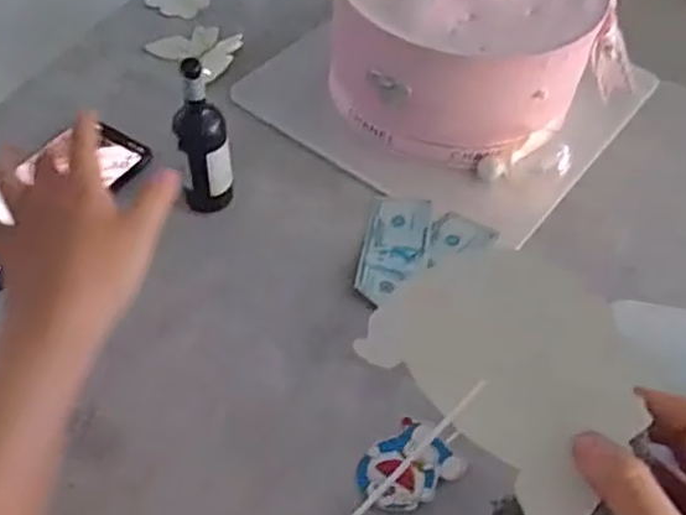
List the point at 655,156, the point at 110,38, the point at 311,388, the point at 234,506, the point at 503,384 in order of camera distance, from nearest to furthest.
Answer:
the point at 503,384 < the point at 234,506 < the point at 311,388 < the point at 655,156 < the point at 110,38

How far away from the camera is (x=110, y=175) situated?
0.499 meters

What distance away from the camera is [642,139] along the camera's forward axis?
1.863 ft

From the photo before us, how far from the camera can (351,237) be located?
0.497m

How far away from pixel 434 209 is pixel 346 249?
73mm

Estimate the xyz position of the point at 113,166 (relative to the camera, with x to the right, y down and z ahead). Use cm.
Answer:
(-16.7, -6.6, 50.6)

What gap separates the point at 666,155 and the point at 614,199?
6.7cm

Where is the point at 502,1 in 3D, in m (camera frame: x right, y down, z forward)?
(0.112, -0.180, 0.504)

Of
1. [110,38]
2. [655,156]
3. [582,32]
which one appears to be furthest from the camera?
[110,38]

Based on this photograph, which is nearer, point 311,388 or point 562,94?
point 311,388

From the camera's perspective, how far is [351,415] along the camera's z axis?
417mm

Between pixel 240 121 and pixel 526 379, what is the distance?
34.2 centimetres

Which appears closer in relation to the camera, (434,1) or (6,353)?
(6,353)

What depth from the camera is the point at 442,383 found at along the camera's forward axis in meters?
0.300

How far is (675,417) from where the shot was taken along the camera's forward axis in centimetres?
26.1

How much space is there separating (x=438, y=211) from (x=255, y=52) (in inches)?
11.66

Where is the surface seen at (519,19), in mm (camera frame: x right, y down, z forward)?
(122, -165, 494)

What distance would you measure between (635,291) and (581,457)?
238mm

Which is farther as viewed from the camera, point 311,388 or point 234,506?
point 311,388

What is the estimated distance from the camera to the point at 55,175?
0.364 metres

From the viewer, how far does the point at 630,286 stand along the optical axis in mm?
470

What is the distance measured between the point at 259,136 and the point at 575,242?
24.8cm

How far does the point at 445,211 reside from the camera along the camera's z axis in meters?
0.513
